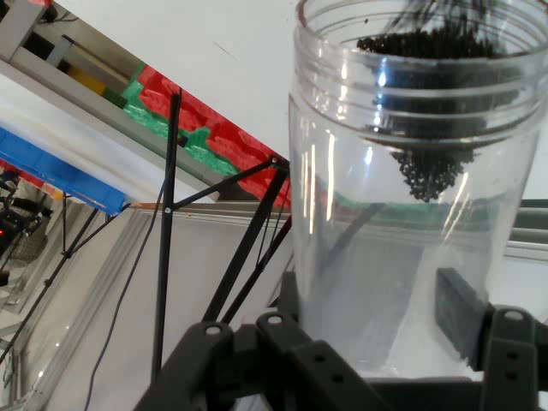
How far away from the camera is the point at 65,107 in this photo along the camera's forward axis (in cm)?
111.7

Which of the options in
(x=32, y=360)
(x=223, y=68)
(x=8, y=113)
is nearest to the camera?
(x=223, y=68)

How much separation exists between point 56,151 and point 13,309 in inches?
159.31

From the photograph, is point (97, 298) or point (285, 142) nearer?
point (285, 142)

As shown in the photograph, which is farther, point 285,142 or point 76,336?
point 76,336

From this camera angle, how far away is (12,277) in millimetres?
5216

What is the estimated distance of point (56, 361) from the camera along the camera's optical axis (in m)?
2.75

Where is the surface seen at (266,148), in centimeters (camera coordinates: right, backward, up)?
(-1.3, -91.3, 10.1)

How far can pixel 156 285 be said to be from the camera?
7.175 feet

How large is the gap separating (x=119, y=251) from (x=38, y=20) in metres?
1.97

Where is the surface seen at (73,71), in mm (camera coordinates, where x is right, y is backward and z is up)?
(-1023, -2662, 686)

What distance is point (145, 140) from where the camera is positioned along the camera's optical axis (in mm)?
1206

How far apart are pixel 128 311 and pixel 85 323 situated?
0.58 meters

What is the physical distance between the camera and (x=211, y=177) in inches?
51.09

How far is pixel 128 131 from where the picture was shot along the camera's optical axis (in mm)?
1186

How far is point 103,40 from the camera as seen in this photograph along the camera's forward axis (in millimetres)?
2337

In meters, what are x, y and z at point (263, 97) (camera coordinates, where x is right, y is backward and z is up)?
(-0.012, -0.575, 0.121)

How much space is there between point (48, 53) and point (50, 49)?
0.104ft

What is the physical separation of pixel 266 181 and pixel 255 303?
307mm

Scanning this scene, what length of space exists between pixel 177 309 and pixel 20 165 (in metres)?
0.87

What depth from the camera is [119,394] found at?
1978 millimetres

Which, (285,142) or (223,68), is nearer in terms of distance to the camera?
(223,68)

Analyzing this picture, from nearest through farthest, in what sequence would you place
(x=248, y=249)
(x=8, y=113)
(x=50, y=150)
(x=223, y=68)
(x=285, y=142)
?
(x=223, y=68)
(x=285, y=142)
(x=248, y=249)
(x=8, y=113)
(x=50, y=150)
